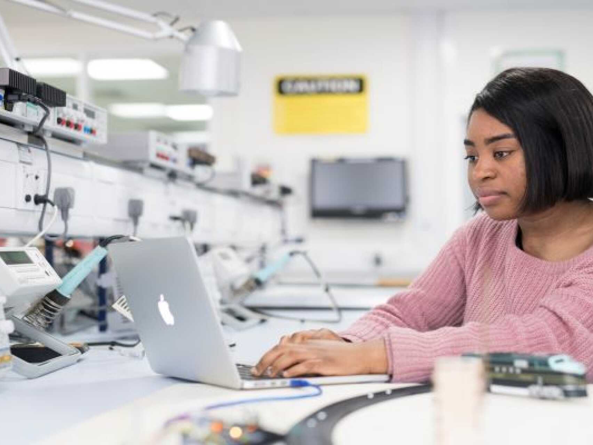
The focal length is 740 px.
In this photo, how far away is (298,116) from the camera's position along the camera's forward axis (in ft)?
19.0

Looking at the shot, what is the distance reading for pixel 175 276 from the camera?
1135 millimetres

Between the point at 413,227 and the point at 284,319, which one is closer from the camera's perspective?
the point at 284,319

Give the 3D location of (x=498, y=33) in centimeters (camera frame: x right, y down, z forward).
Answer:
(153, -143, 562)

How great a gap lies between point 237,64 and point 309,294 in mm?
1424

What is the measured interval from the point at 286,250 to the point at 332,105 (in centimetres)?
205

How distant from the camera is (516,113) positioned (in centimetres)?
135

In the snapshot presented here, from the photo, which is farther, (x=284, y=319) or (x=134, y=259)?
(x=284, y=319)

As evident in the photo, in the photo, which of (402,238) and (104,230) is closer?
(104,230)

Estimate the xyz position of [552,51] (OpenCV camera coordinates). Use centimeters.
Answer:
(194, -129, 559)

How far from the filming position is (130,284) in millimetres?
1283

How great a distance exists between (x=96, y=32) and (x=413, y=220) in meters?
2.94

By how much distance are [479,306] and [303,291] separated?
207 centimetres

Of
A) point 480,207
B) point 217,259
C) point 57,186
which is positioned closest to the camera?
point 480,207

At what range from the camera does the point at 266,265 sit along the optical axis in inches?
159

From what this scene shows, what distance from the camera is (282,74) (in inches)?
229

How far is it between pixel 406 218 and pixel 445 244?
4075 mm

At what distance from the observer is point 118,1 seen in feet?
17.7

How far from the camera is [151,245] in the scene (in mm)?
1169

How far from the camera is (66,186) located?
1.88 metres

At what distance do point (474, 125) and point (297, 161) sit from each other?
4403 millimetres

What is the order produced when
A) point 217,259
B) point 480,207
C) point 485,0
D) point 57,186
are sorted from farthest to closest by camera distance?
point 485,0, point 217,259, point 57,186, point 480,207

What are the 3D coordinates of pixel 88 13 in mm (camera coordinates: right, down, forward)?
(-1474, -1482, 5209)
